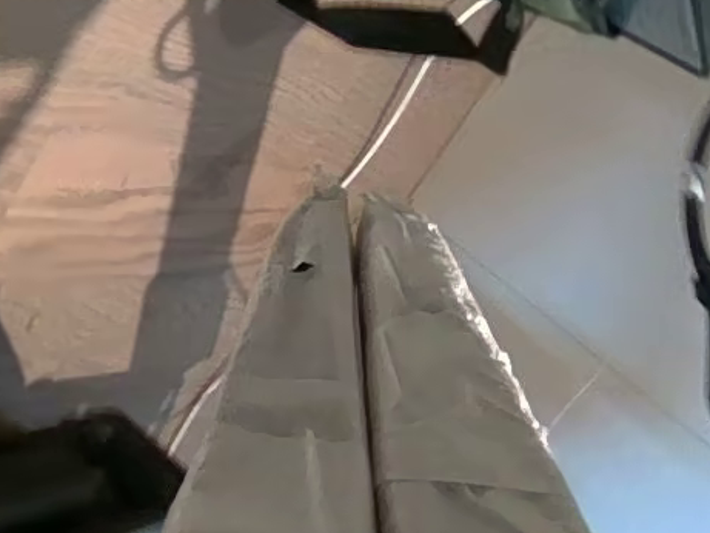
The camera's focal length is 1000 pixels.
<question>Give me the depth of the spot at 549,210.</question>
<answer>106.2 cm.</answer>
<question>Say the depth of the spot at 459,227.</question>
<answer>109.6 cm.</answer>
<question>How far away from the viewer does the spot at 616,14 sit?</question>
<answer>45.5 cm.</answer>
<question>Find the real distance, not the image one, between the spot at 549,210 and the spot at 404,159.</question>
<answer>15.7 cm.</answer>
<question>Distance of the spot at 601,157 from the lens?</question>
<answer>105.1 cm.</answer>
